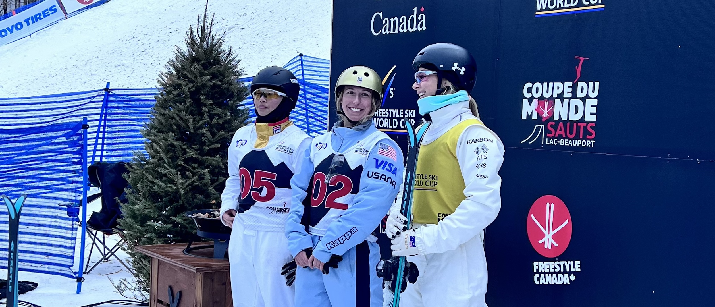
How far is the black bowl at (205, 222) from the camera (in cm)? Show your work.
Opposite edges: (185, 212), (230, 233)
Real size: about 37.0 cm
Size in pixels = sqrt((230 - 185)^2 + (233 - 212)^2) = 50 px
Focal length: about 620 px
Depth = focal length * real size / size in pixels = 620 * 37.0 / 50 = 458.8 cm
